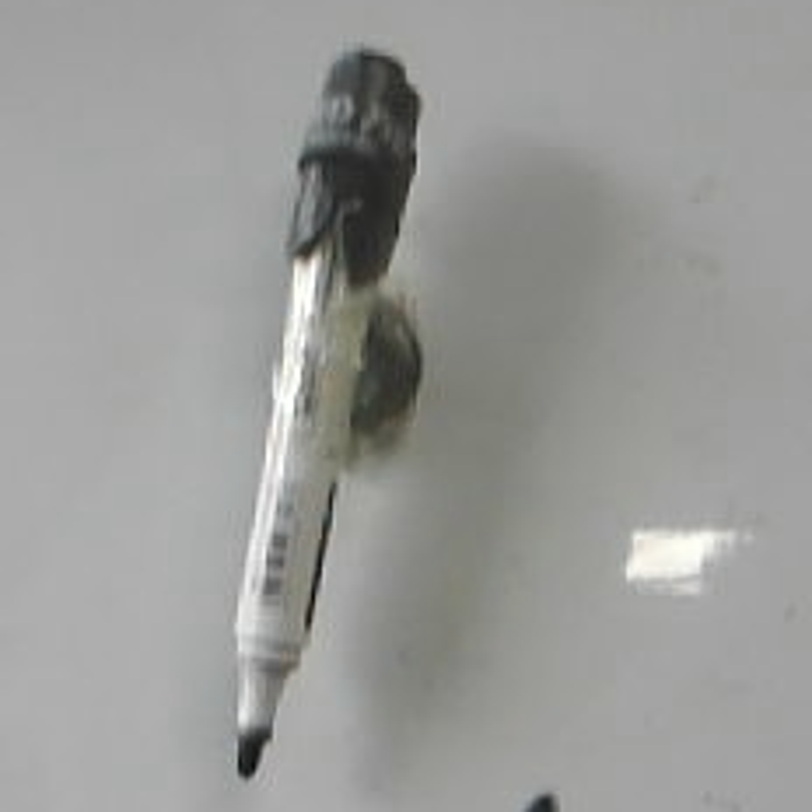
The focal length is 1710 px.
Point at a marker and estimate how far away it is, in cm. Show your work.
Position in the image: (358, 148)
Edges: (291, 668), (375, 55)
Apparent size = sqrt((375 - 291)**2 + (668 - 55)**2) = 619 px
Physical size ~ 11.5 cm
Distance from the camera = focal length * physical size / apparent size = 1710 * 11.5 / 619 = 31.8 cm
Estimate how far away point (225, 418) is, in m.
0.35
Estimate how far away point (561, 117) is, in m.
0.35
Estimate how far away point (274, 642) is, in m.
0.33
